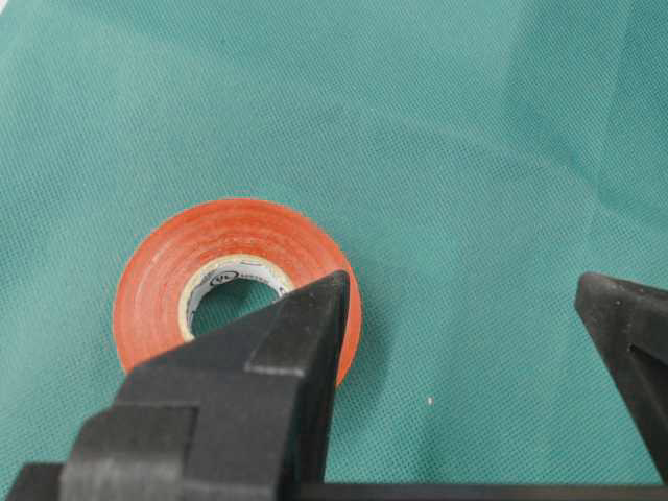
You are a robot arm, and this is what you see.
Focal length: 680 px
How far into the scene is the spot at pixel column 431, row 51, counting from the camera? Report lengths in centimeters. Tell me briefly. The spot at pixel column 431, row 51 sits 25.7cm from the camera.
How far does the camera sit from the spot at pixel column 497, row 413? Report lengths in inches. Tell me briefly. The range from the camera to the spot at pixel column 497, row 413 is 8.5in.
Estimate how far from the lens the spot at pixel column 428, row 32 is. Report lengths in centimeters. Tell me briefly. The camera sees the spot at pixel column 428, row 32 at a depth of 26.0cm.
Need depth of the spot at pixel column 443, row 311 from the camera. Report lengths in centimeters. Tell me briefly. In camera coordinates, the spot at pixel column 443, row 311 has a depth of 22.6cm.
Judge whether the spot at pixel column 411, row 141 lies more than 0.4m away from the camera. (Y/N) N
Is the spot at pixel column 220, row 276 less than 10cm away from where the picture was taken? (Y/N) N
